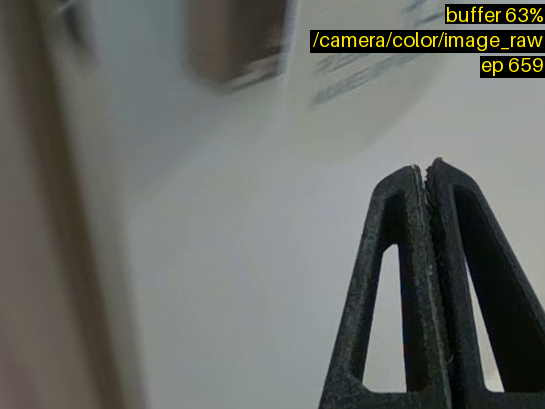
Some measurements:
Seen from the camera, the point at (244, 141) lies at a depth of 31.8 cm.
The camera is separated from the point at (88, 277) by 35.5 cm.
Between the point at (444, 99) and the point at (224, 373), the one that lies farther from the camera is the point at (224, 373).
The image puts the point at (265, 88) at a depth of 30.1 cm.
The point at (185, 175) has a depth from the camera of 31.2 cm.
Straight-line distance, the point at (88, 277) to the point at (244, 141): 11.1 cm.
